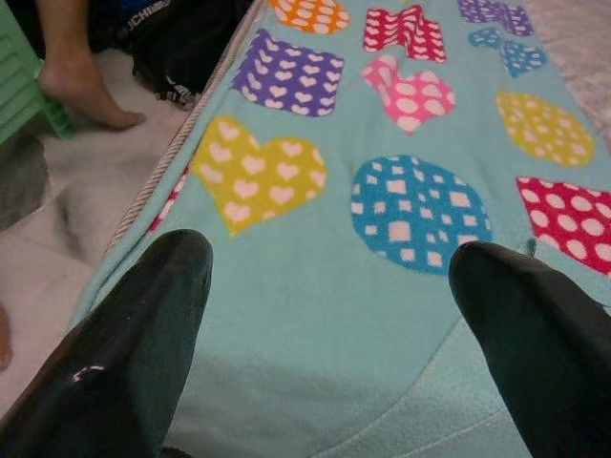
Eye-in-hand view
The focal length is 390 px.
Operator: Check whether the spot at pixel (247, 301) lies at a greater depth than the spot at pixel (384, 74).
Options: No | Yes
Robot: No
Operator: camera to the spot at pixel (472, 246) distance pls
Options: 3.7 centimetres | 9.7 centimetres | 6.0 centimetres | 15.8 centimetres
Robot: 9.7 centimetres
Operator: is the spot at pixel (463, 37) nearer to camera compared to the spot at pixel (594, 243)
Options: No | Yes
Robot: No
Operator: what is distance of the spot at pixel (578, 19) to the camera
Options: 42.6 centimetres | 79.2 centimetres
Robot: 79.2 centimetres
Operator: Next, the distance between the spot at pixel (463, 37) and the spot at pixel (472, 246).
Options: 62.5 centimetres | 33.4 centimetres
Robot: 62.5 centimetres
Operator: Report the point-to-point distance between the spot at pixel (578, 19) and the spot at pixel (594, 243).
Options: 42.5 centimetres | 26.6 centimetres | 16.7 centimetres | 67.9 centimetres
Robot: 67.9 centimetres
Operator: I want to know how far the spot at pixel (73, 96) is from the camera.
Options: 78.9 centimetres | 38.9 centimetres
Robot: 78.9 centimetres
